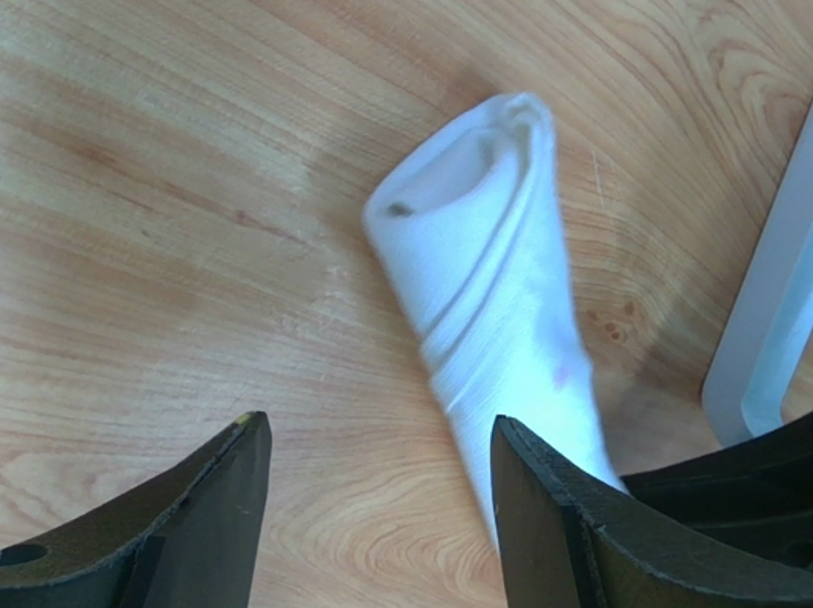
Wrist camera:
Operator: Is the target, the tight white roll located at [461, 209], left or right of where the fingers are? Tell me briefly.
Robot: For the tight white roll located at [461, 209], it's right.
Operator: Going 90 mm along the direction the fingers point: short of the tight white roll located at [461, 209] still? Reply YES or NO.
Robot: NO
